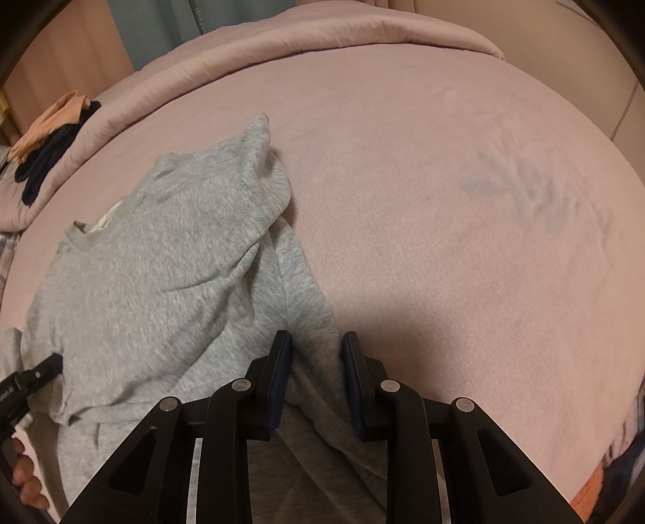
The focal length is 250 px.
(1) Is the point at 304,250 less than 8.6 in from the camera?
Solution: Yes
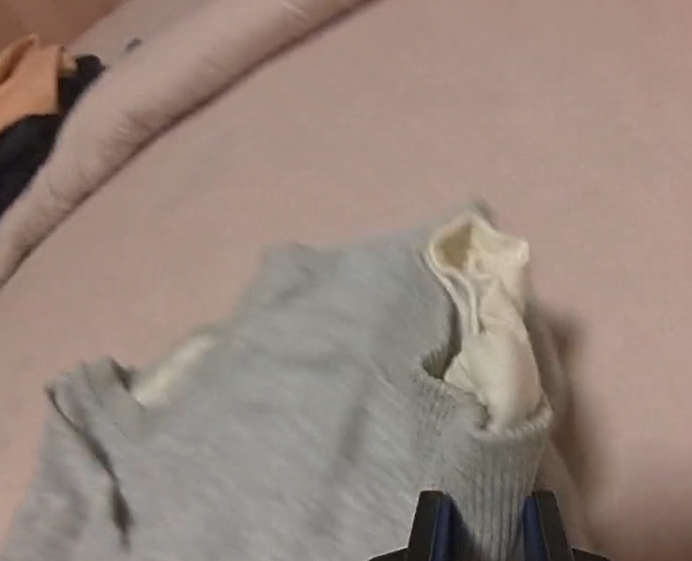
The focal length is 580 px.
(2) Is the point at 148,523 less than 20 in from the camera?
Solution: Yes
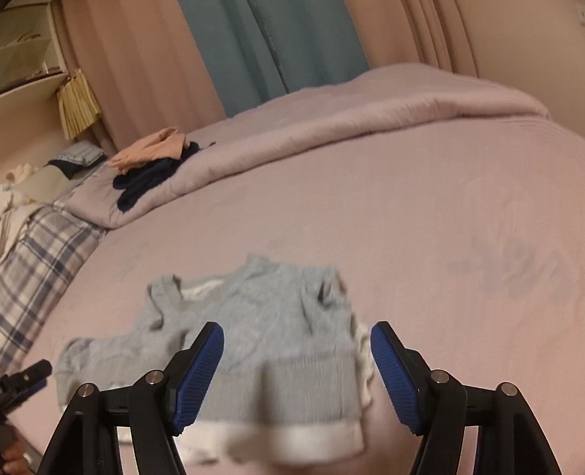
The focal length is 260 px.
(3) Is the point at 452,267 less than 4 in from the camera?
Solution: No
